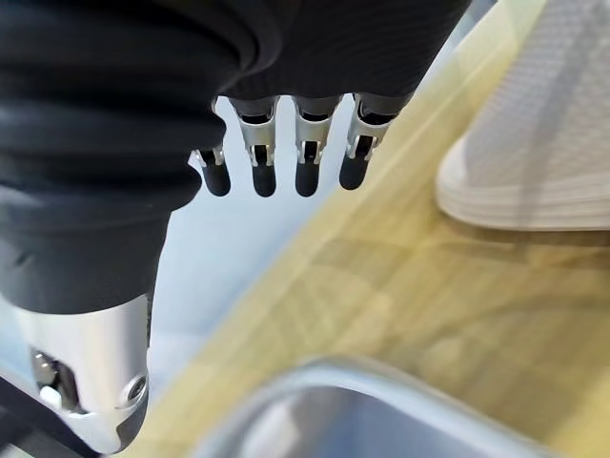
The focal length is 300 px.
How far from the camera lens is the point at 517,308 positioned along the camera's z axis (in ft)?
0.512

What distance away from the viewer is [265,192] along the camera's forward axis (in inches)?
6.59

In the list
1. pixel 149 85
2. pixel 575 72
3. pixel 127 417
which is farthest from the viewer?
pixel 575 72

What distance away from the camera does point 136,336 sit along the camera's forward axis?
71mm

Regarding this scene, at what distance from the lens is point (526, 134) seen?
15.5cm

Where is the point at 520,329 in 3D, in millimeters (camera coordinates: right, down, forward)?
(115, 43, 151)

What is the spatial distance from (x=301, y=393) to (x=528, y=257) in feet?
0.469

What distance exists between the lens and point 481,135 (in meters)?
0.182

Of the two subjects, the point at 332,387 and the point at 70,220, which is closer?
the point at 70,220

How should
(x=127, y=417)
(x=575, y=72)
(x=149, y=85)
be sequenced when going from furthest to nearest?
(x=575, y=72) → (x=127, y=417) → (x=149, y=85)

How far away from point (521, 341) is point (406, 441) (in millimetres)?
75

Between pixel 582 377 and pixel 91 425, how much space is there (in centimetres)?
18.8

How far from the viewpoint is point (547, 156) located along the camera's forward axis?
0.487ft

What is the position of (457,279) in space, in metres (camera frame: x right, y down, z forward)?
(0.098, 0.021, 0.177)

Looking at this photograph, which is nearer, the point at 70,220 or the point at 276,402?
the point at 70,220

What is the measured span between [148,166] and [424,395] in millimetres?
120

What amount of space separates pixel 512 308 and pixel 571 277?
0.032 meters

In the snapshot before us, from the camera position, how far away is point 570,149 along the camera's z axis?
13.9cm

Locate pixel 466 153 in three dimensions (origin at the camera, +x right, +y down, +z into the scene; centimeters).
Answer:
(11.3, -5.8, 19.4)

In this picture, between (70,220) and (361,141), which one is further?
(361,141)

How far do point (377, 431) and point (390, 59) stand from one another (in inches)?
6.60

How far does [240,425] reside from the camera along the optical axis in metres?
0.150

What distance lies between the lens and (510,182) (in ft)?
0.546
